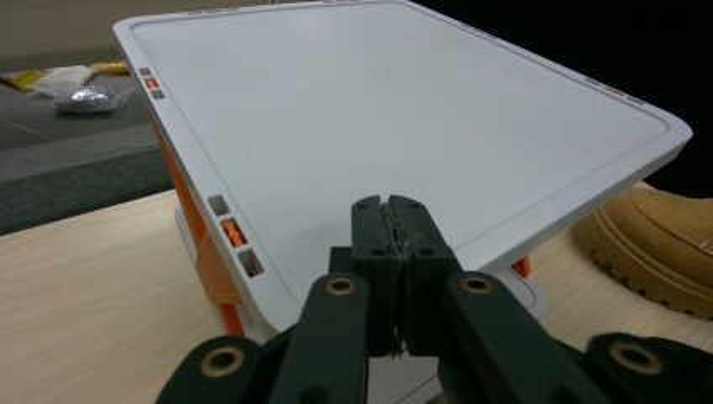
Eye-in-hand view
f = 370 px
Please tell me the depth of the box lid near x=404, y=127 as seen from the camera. 169 mm or so.
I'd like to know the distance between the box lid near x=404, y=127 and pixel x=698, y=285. Around 308 mm.
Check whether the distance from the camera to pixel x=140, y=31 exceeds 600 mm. no
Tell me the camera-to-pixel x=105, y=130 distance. Depth: 1467 mm.
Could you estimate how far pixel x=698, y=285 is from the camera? Close to 299 mm.
